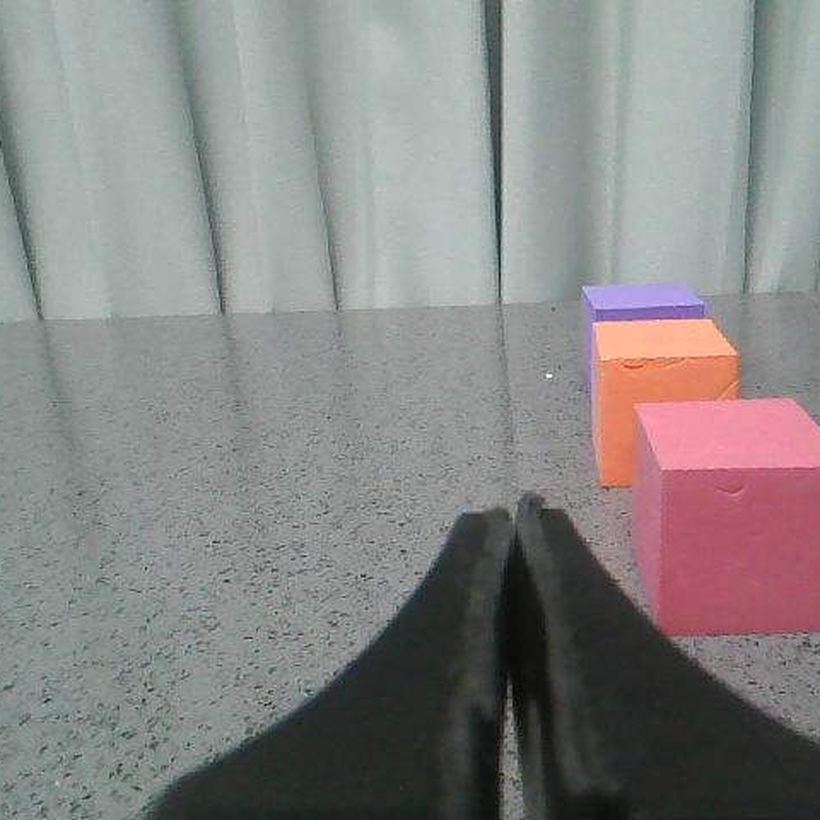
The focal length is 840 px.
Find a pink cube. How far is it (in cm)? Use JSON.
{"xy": [742, 482], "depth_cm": 25.8}
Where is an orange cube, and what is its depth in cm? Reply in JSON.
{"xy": [651, 359], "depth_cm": 36.2}
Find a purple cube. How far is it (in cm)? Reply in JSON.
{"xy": [658, 299], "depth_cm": 47.3}
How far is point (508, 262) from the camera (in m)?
0.725
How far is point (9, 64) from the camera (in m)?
0.666
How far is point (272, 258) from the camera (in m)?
0.714
